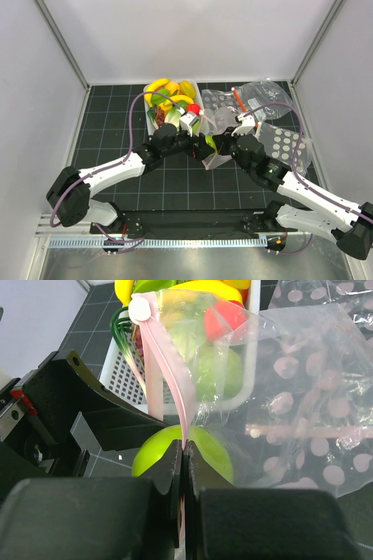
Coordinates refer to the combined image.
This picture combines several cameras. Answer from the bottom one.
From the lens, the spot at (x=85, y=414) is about 20 centimetres away.
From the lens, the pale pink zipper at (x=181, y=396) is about 13 centimetres away.
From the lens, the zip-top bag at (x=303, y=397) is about 35 centimetres away.
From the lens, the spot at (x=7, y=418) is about 13 centimetres away.
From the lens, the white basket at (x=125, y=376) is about 45 centimetres away.
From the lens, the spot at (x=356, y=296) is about 38 centimetres away.
